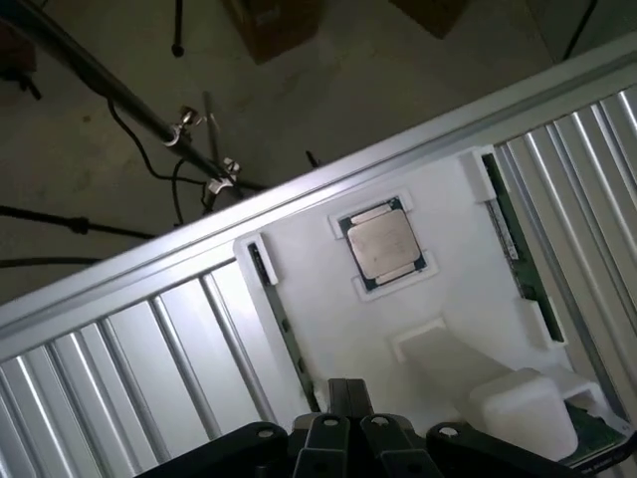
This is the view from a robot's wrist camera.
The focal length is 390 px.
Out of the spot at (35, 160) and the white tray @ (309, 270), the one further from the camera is the spot at (35, 160).
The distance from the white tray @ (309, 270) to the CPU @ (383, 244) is 2.2 inches.
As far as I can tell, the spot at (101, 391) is 10.9 inches from the camera.
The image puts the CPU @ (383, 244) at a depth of 10.5 inches.
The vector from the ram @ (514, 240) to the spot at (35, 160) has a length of 51.0 inches.
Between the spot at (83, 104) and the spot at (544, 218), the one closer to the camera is the spot at (544, 218).
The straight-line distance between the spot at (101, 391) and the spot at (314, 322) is 6.3 inches.
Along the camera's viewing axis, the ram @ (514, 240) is 10.5 inches out.
